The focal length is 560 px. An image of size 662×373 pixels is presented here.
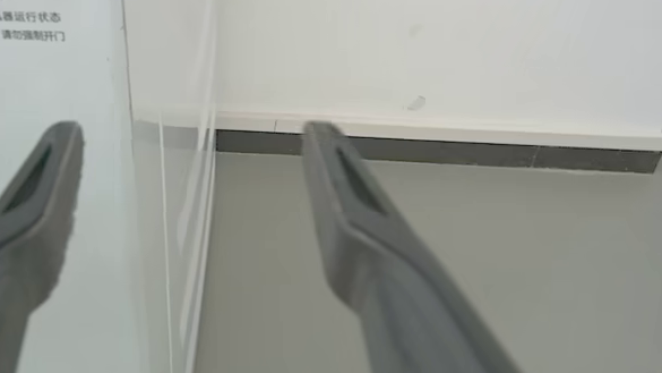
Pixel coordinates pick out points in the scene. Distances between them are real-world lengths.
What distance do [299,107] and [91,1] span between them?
72.3 centimetres

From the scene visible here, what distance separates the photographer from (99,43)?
6.66 inches

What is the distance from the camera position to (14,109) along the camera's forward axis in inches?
7.10

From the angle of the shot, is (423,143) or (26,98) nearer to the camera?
(26,98)

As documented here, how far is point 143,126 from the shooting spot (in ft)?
0.710

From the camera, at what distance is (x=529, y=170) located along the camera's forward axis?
0.968 m

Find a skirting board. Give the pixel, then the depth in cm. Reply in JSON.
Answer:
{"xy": [471, 155], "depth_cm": 94.9}

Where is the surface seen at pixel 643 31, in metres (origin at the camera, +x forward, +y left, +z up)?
(0.846, -0.412, 0.212)

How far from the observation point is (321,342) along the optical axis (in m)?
0.672

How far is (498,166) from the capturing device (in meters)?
0.968

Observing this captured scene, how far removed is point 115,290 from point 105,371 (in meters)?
0.064

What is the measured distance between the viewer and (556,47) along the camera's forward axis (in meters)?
0.849

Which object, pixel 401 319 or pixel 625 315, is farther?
pixel 625 315

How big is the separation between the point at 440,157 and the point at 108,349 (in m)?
0.744

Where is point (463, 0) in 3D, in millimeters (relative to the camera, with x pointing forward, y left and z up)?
(795, -176, 252)

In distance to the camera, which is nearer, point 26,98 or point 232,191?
point 26,98

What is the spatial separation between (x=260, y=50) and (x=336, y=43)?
0.110 metres

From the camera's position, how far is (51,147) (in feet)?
0.293
